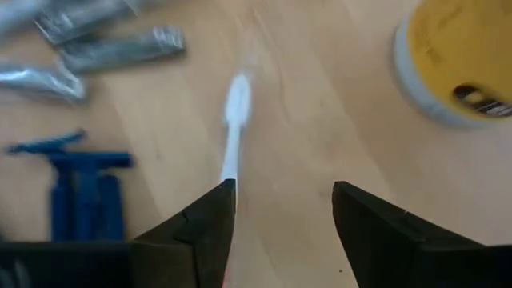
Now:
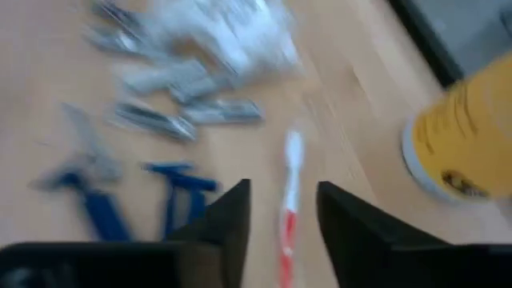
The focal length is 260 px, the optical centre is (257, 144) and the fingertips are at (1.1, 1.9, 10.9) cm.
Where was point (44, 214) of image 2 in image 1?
out of view
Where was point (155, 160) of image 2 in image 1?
[27, 137]
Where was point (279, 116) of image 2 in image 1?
[212, 44]
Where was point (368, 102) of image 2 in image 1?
[344, 9]
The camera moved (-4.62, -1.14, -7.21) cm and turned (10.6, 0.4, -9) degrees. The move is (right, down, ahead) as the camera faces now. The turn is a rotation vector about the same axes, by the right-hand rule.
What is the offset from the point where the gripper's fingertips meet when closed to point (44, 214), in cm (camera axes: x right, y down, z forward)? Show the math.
Match in image 1: out of view, so can't triangulate
Depth by eye: about 18.8 cm
Right of the camera: about -15.6 cm
Down from the camera: about 5.1 cm
From the fingertips = (right, down, depth) - fingertips = (-15.6, 5.1, 18.8) - (1.1, 1.9, 10.9) = (-16.7, 3.2, 7.9) cm
Between the fingers? no
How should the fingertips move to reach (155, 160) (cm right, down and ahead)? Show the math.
Match in image 1: (27, 137)
Lens distortion: small
Corrected for the turn = (27, 137) rotated by (-10.6, -0.4, 9) degrees = (24, 149)
Parallax in x = 24 - 155 = -131 px
Pixels from centre = 24 - 257 = -233 px
Depth = (focal length * move right - pixels from centre * move ahead) / parallax = (260 * (-4.62) - (-233) * (-7.21)) / (-131) = (-1201.2 - 1679.93) / (-131) = -2881.13 / (-131) = 22.0 cm
Right of the camera = (x - centre x) * depth / focal length = (155 - 257) * 22.0 / 260 = -8.6 cm
Down from the camera = (y - centre y) * depth / focal length = (160 - 144) * 22.0 / 260 = 1.4 cm
From the fingertips = (right, down, depth) - fingertips = (-8.6, 1.4, 22.0) - (1.1, 1.9, 10.9) = (-9.7, -0.5, 11.1) cm
Between the fingers? no
